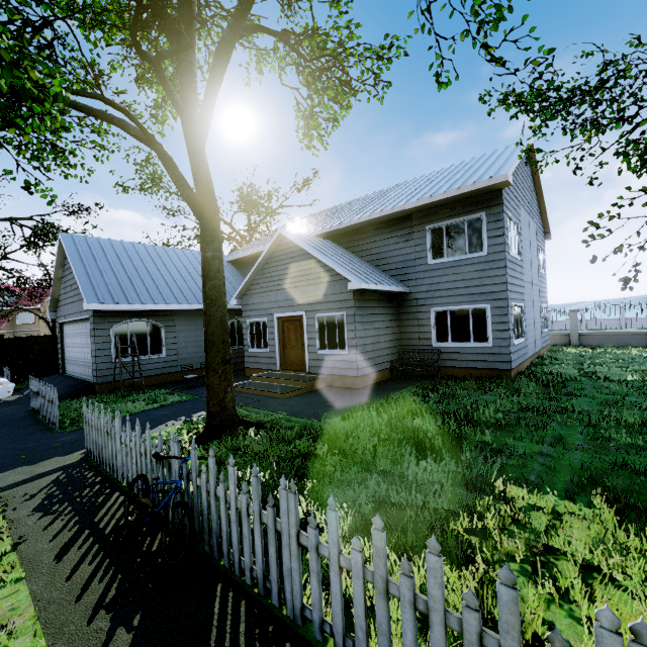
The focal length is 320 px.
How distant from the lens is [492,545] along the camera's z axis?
124 inches

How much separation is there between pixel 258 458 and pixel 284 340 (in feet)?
24.4

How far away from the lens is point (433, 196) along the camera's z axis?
1102cm

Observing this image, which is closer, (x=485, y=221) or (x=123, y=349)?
(x=485, y=221)

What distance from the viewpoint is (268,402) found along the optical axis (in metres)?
9.39

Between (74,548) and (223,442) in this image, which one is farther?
(223,442)

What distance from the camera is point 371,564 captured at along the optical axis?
288cm

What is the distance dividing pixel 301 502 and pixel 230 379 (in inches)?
141

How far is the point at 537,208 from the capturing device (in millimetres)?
15977

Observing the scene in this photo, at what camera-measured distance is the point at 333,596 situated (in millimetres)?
2330

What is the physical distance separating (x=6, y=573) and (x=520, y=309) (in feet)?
45.7

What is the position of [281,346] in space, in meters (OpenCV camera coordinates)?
(-1.66, 0.90, 12.79)

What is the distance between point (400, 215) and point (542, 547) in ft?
36.8

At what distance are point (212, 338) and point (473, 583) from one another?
19.0 ft

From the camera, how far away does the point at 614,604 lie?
2396mm

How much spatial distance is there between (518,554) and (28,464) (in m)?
8.04

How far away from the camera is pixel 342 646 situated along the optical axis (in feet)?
7.52

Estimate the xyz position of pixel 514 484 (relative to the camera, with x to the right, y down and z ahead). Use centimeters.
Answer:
(251, 213, 427)

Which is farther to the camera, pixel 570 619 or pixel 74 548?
pixel 74 548

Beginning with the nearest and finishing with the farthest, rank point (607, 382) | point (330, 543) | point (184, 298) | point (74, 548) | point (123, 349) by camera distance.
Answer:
point (330, 543) → point (74, 548) → point (607, 382) → point (123, 349) → point (184, 298)

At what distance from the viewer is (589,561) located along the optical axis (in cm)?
288

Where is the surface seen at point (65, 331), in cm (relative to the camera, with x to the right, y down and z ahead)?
(-1228, 36, 1538)

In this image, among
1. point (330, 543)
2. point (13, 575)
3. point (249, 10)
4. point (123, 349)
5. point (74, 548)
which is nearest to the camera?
point (330, 543)
